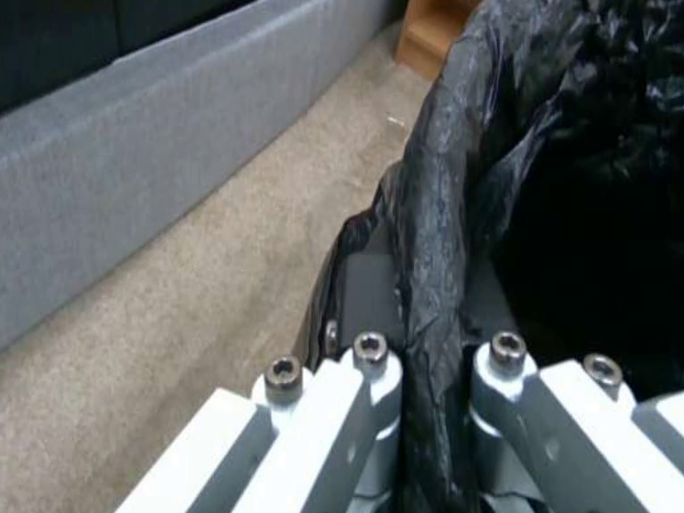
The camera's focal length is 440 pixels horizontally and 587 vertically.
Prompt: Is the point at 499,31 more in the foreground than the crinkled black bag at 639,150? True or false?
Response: True

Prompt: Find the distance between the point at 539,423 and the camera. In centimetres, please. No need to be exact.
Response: 8

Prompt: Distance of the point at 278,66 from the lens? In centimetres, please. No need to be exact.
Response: 67

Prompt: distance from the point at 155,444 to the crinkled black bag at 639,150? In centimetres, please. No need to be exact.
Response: 46

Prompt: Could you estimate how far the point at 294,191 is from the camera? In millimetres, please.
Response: 706

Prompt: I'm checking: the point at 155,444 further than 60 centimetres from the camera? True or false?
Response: False

